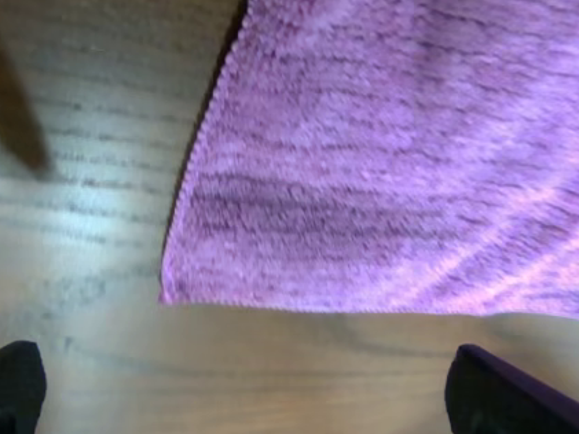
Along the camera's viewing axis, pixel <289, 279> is 150 millimetres out.
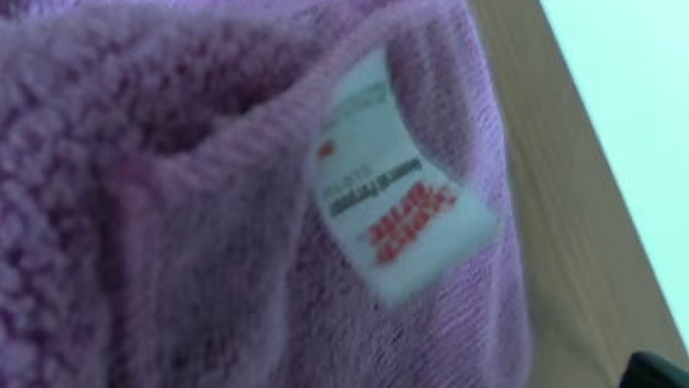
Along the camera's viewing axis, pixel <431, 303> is 175 millimetres out.
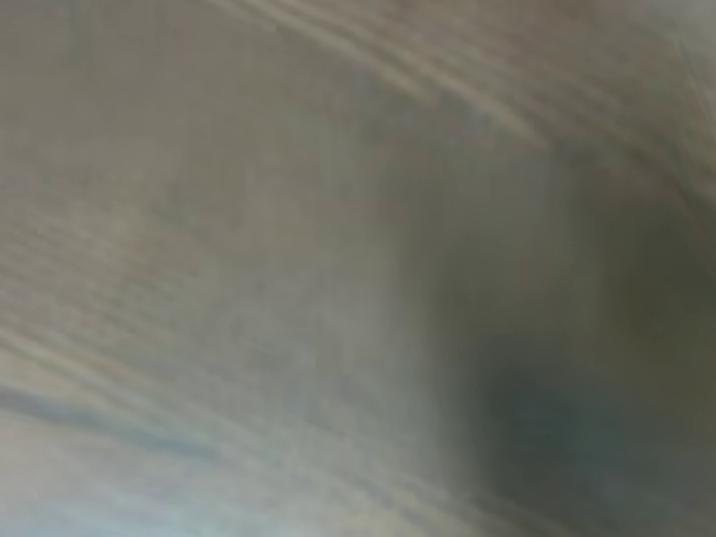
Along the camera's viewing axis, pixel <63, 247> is 351 millimetres out.
